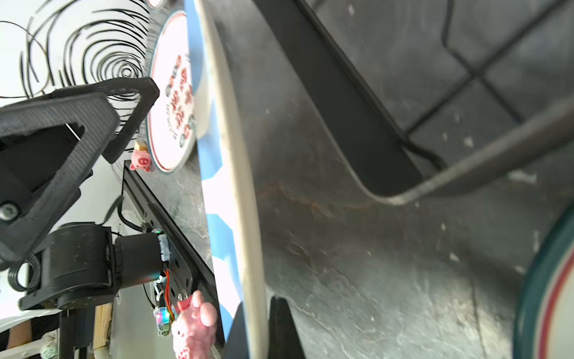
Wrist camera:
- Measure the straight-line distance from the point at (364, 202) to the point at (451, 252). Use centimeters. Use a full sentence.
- In the real scene, the point at (364, 202) and the point at (451, 252) are separated by 4.6 centimetres, point to point.
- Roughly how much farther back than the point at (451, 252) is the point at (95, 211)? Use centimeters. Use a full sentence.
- The depth of the point at (95, 211) minus the depth of the point at (451, 252) comes out to 46.4 centimetres.
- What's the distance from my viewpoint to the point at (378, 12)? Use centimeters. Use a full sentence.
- Looking through the camera, the point at (378, 12) is about 15.1 centimetres away.
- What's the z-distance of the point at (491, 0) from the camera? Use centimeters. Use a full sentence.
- Looking through the camera, the point at (491, 0) is about 11.6 centimetres away.
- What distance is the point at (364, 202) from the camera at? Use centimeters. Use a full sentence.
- From the look of it, the point at (364, 202) is 16.1 centimetres from the camera.
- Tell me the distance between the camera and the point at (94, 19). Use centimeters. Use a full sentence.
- The camera is separated from the point at (94, 19) by 47.1 centimetres.
